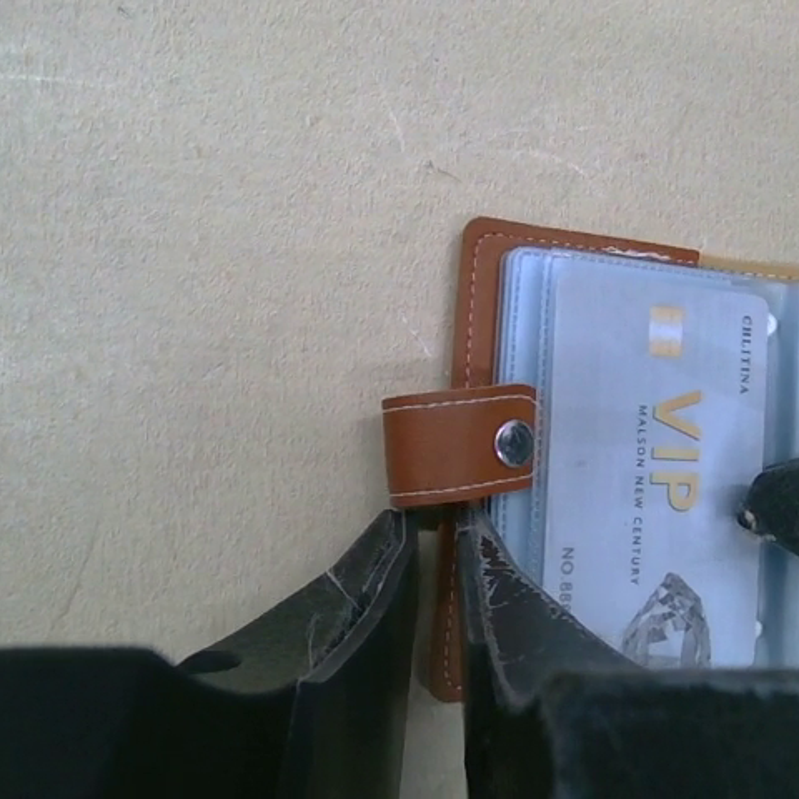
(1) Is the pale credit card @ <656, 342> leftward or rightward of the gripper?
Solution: right
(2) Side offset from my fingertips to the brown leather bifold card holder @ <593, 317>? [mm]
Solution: 33 mm to the right
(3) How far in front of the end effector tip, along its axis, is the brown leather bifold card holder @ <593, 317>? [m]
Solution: 0.035 m
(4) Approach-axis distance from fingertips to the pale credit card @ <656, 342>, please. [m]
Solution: 0.034 m
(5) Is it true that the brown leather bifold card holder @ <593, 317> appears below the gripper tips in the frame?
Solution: no
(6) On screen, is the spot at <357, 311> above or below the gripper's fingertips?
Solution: above
